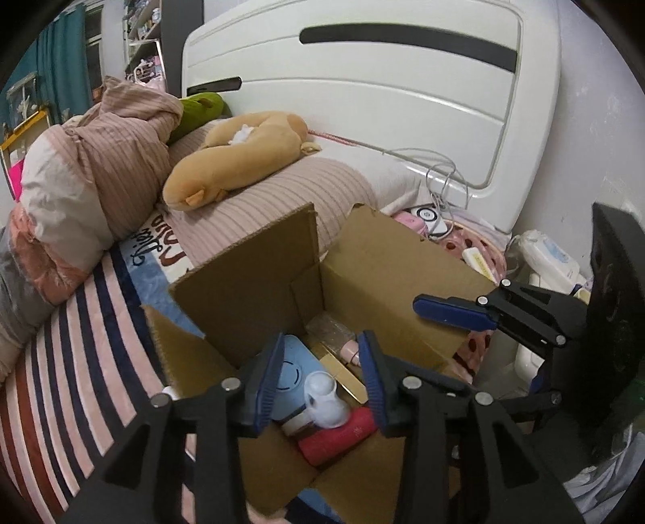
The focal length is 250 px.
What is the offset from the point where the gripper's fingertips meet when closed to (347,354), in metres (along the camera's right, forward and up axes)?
(0.029, 0.131, -0.056)

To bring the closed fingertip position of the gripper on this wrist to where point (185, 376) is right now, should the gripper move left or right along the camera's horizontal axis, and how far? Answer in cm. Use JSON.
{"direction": "left", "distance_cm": 7.9}

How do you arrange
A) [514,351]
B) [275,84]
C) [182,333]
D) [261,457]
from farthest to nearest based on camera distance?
[275,84] → [514,351] → [182,333] → [261,457]

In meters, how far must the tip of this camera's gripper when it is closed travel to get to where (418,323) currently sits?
0.093

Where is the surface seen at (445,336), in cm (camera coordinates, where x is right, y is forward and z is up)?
(9.5, 16.8, -4.9)

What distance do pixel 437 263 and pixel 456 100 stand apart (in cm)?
40.6

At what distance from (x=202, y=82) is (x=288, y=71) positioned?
581 mm

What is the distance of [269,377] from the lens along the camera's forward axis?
0.281 ft

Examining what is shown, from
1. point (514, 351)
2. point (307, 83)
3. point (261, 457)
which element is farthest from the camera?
point (307, 83)

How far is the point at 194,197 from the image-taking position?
356mm

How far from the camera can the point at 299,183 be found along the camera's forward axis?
374mm

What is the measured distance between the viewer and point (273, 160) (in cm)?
42.0

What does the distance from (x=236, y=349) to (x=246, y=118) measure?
544 mm

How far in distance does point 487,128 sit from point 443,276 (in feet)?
1.279

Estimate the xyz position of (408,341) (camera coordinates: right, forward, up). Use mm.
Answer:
(74, 197, -59)

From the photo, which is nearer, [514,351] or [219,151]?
[514,351]

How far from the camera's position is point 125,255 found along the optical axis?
1.442ft

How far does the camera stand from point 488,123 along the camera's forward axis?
32.3 cm

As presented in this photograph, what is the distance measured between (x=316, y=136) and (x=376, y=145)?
161 millimetres

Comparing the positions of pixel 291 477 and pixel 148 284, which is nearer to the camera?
pixel 291 477

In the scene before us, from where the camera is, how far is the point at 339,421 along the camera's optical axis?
8.18 inches

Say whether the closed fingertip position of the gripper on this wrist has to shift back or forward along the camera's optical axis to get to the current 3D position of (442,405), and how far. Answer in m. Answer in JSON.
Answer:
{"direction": "back", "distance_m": 0.061}

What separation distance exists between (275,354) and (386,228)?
0.144 meters

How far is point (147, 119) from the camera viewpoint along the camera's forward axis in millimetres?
392

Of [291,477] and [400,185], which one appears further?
[400,185]

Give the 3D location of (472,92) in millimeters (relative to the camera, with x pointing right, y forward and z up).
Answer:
(287, 307, 343)

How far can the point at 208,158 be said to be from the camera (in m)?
0.369
